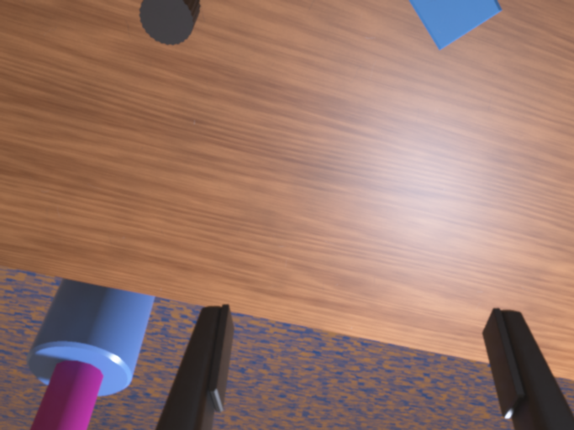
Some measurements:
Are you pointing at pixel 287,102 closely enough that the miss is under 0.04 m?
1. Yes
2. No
2.
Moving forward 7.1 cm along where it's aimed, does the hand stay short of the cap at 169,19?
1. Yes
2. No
1.
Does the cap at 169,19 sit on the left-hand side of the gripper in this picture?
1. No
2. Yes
2.
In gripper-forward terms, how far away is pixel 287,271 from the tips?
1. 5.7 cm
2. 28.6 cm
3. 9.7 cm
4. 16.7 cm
4.
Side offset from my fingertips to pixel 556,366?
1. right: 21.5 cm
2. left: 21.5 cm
1.
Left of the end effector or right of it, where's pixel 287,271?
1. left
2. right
1.
